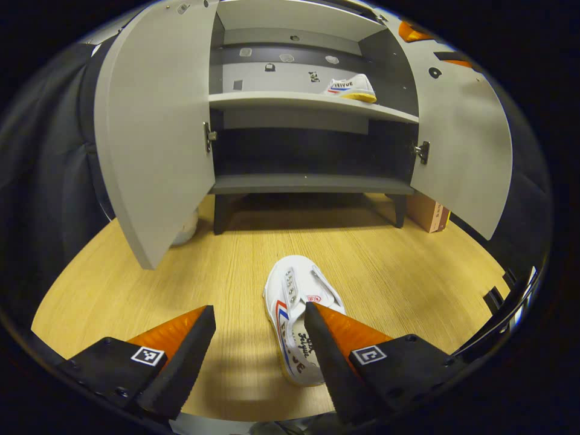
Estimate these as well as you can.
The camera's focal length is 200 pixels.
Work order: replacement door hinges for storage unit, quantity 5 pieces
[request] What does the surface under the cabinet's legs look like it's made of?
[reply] It looks like light-coloured wood or a wood-effect material.
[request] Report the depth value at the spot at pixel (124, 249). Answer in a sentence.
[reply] From the viewpoint of this photo, the spot at pixel (124, 249) is 0.338 meters away.
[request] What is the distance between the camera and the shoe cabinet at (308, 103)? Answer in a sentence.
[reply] The scene depth at the shoe cabinet at (308, 103) is 0.372 meters.
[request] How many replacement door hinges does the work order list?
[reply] The work order lists 5 pieces.
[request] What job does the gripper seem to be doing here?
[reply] Putting shoes into a cabinet
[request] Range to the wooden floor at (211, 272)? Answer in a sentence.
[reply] From where the picture was taken, the wooden floor at (211, 272) is about 0.326 meters away.
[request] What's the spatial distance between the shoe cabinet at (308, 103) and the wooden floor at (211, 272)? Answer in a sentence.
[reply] distance from the shoe cabinet at (308, 103) to the wooden floor at (211, 272) is roughly 0.461 meters
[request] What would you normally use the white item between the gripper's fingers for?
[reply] It is a shoe, normally worn on the foot for walking or exercise.
